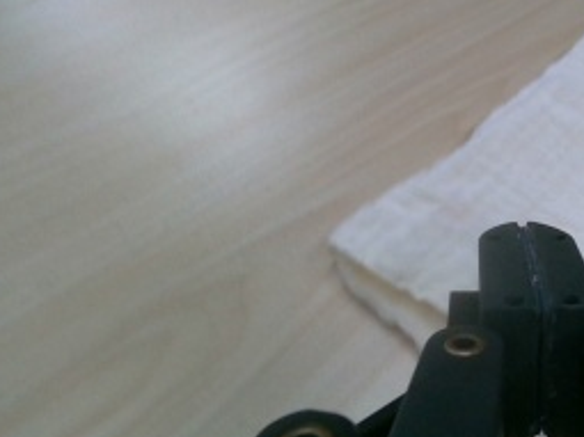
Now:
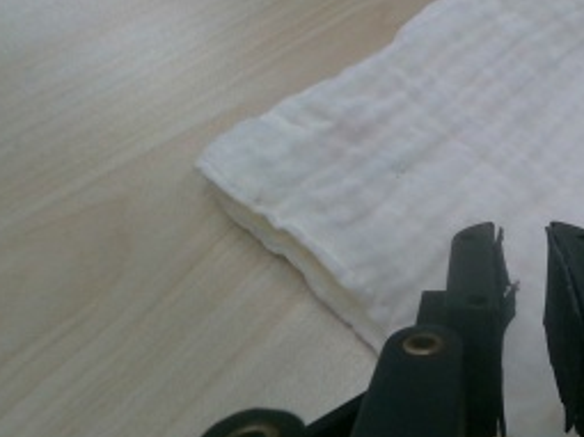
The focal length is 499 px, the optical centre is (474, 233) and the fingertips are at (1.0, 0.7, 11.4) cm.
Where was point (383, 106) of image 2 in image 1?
[476, 188]
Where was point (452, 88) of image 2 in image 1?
[526, 170]
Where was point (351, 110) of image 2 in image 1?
[452, 194]
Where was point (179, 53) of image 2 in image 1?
[292, 153]
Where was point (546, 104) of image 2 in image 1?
out of view
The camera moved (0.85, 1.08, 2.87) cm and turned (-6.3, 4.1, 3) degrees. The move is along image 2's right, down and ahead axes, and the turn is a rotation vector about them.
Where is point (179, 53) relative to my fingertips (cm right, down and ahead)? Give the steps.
In image 1: (292, 153)
Lens distortion: small
With the camera's turn undone = (292, 153) rotated by (6.3, -4.1, -3) degrees = (240, 103)
Disparity in x = 240 - 179 = 61 px
Pixels from centre = 240 - 474 = -234 px
Depth = (focal length * move right - pixels from centre * move ahead) / disparity = (499 * 0.85 - (-234) * 2.87) / 61 = (424.15 - (-671.58)) / 61 = 1095.73 / 61 = 18.0 cm
Right of the camera: about -10.8 cm
Down from the camera: about -6.6 cm
Offset = (right, down, depth) - fingertips = (-10.8, -6.6, 18.0) - (1.0, 0.7, 11.4) = (-11.8, -7.3, 6.6) cm
Between the fingers? no
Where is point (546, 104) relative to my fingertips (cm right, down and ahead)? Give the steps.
In image 1: out of view, so can't triangulate
Estimated depth: about 18.1 cm
Right of the camera = (x - centre x) * depth / focal length = (546 - 474) * 18.1 / 499 = 2.6 cm
Down from the camera = (y - centre y) * depth / focal length = (104 - 233) * 18.1 / 499 = -4.7 cm
Offset = (right, down, depth) - fingertips = (2.6, -4.7, 18.1) - (1.0, 0.7, 11.4) = (1.6, -5.4, 6.7) cm
Between the fingers? no
